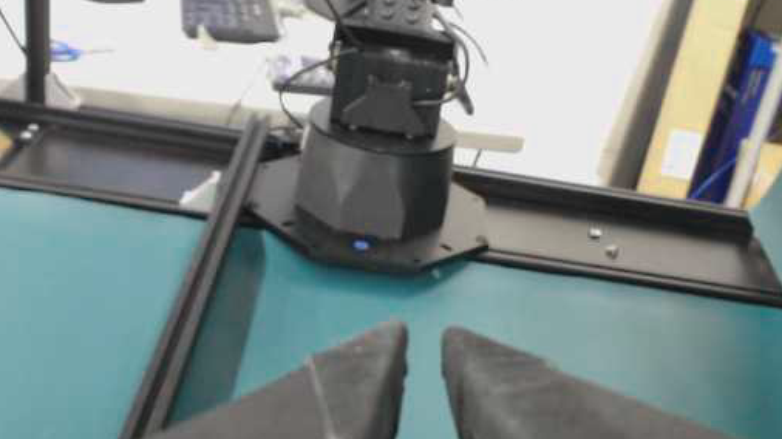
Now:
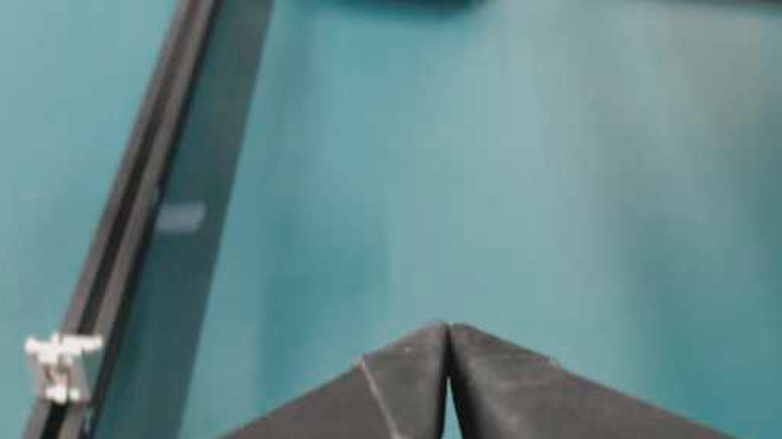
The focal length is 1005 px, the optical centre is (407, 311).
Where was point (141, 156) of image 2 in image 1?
[149, 399]
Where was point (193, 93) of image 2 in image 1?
[195, 348]
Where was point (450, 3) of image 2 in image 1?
[416, 282]
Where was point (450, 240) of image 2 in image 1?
out of view
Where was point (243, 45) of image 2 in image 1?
[238, 310]
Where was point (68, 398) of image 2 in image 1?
out of view
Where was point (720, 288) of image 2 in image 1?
out of view
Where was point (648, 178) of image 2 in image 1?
hidden
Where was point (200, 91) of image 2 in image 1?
[199, 347]
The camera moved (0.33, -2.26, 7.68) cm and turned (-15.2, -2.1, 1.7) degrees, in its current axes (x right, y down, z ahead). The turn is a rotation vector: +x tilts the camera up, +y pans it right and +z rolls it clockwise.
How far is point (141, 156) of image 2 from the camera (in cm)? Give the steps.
Match in image 1: (149, 399)
Lens distortion: small
Without the rotation = (149, 399) rotated by (15.2, 2.1, -1.7) degrees = (184, 138)
Shift in x = 184 - 141 = 43 px
Pixels from centre = 184 - 407 = -223 px
Depth = (focal length * move right - pixels from centre * move ahead) / shift = (1005 * 0.33 - (-223) * 7.68) / 43 = (331.65 - (-1712.64)) / 43 = 2044.29 / 43 = 47.5 cm
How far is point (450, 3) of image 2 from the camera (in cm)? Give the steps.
Match in image 1: (416, 282)
Lens distortion: small
Without the rotation = (416, 282) rotated by (15.2, 2.1, -1.7) degrees = (449, 6)
Shift in y = 6 - 3 = 3 px, too small to triangulate
Depth: about 67.7 cm
